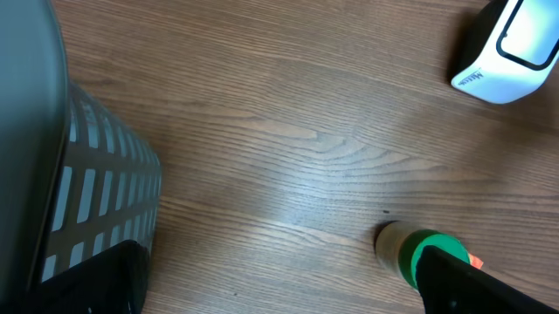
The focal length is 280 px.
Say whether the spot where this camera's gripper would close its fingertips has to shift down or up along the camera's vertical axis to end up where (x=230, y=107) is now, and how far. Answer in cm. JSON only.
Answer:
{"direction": "up", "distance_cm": 9.8}

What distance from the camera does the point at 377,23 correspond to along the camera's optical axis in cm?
39.1

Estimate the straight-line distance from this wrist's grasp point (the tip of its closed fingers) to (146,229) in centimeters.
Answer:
23.4

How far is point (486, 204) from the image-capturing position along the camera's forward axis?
38.7 centimetres

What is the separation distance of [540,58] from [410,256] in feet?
0.944

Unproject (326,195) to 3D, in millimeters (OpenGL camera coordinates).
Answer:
(58, -48, -363)

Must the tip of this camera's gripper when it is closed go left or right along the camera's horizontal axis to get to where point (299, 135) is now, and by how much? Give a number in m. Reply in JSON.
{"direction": "right", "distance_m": 0.025}

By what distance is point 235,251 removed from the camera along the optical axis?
346 millimetres

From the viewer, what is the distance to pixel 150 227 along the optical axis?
1.023 ft

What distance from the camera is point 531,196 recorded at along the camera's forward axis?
1.298 ft

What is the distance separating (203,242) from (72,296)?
0.951 ft

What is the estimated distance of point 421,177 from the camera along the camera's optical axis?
1.245ft

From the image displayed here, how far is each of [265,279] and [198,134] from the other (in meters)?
0.196

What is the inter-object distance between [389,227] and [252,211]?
6.72 inches

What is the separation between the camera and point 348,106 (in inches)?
14.80

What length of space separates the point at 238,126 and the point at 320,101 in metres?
0.112

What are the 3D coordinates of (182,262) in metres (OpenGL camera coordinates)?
(-0.117, -0.125, -0.338)

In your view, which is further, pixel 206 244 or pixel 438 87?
pixel 438 87

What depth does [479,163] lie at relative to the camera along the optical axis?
391 mm

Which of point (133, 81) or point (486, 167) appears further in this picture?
point (486, 167)

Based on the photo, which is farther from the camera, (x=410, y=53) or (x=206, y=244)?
(x=410, y=53)

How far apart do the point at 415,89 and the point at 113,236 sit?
1.273ft

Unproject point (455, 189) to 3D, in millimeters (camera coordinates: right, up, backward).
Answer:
(238, -43, -384)

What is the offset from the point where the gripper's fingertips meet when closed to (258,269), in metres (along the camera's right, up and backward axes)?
(-0.025, -0.103, -0.252)

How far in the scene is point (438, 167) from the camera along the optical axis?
38.3cm
